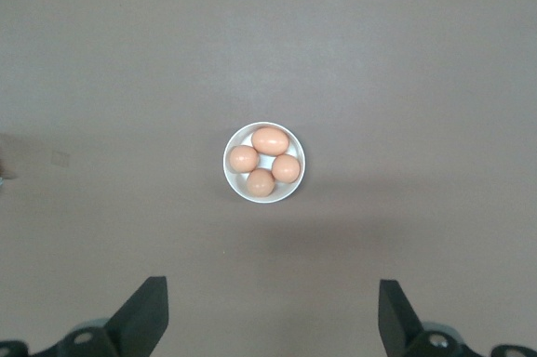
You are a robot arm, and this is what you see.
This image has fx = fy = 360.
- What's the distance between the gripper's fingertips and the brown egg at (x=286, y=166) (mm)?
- About 359 mm.
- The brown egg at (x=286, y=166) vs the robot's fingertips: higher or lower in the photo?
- Higher.
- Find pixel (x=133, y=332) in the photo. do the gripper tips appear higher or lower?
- Higher.
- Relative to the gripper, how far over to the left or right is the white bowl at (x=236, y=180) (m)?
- Left: 0.080 m.
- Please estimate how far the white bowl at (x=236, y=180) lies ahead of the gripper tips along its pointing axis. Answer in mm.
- About 376 mm.
